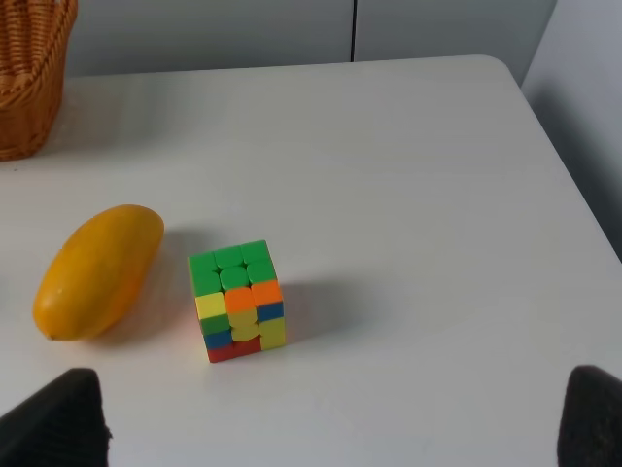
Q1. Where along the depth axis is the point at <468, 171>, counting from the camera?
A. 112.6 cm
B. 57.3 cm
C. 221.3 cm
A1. B

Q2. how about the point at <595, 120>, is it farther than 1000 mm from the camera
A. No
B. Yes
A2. A

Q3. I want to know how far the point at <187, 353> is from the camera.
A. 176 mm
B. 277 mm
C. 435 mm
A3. C

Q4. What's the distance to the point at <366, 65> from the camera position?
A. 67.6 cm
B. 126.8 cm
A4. A

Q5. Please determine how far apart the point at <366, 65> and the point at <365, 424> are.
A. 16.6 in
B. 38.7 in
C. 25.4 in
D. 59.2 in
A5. A

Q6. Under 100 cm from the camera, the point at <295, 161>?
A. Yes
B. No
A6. A

